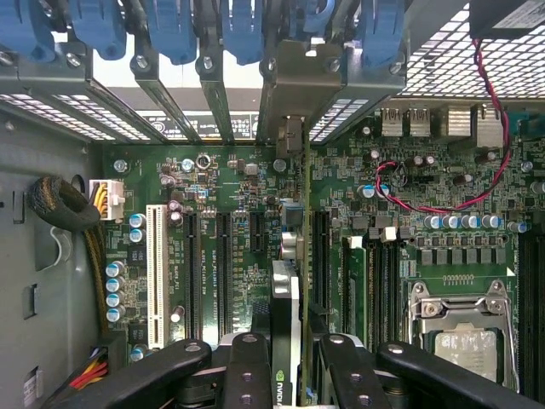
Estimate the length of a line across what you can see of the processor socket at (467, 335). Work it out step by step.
True span ≈ 7.2 cm
Opposite edges: (409, 337), (512, 335)
Span in the image = √((512 − 409)² + (337 − 335)²) = 103 px
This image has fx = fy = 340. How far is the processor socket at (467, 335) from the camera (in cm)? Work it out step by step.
Distance from the camera = focal length × true span / span in the image = 340 × 7.2 / 103 = 23.8 cm
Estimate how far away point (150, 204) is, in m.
0.211
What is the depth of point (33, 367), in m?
0.152
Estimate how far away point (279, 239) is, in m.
0.217
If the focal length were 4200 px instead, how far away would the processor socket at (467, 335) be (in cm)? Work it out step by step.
Distance from the camera = focal length × true span / span in the image = 4200 × 7.2 / 103 = 293.6 cm
